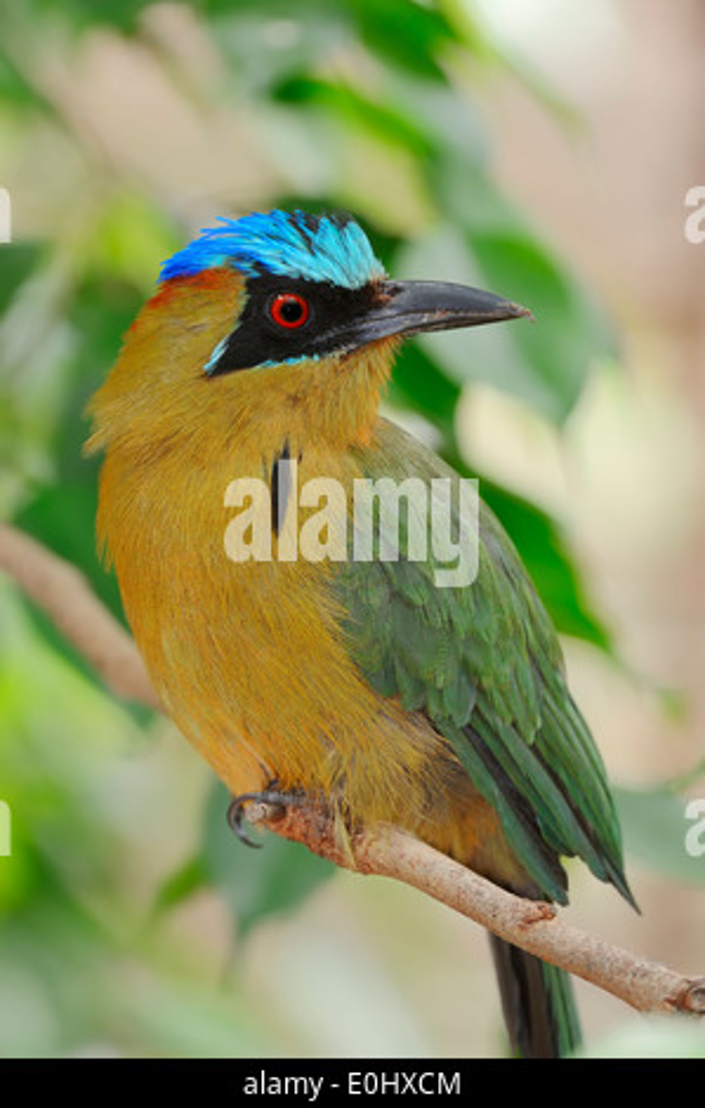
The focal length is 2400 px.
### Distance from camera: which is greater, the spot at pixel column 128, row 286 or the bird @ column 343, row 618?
The spot at pixel column 128, row 286.

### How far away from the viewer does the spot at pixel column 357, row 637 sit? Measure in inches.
~23.9 inches.

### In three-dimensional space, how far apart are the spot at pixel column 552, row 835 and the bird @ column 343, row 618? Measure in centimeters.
~7.7 centimeters.

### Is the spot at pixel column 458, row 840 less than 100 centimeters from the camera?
Yes.

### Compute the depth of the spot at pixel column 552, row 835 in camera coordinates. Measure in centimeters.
~61.2 centimeters.

